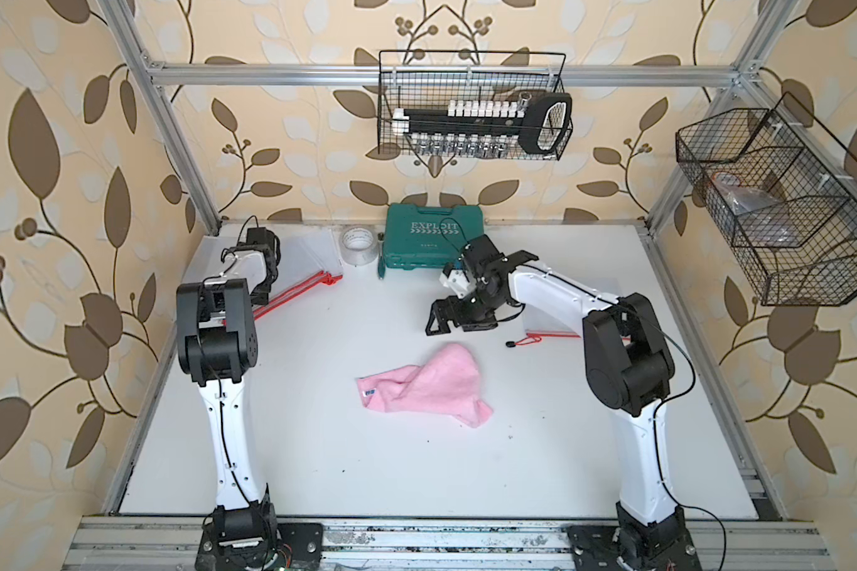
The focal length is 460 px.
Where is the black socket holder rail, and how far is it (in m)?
(478, 127), 0.857 m
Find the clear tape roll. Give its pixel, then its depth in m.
(358, 245), 1.178 m
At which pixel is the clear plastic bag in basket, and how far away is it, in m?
(763, 219), 0.713 m
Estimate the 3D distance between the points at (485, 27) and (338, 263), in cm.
60.5
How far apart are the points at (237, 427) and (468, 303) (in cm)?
45.2
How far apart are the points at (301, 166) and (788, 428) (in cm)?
112.7
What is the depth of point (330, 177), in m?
1.153
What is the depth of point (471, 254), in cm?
85.6
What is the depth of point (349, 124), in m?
1.032
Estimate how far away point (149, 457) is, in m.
0.884
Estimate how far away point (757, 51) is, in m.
0.875
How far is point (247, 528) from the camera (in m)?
0.658
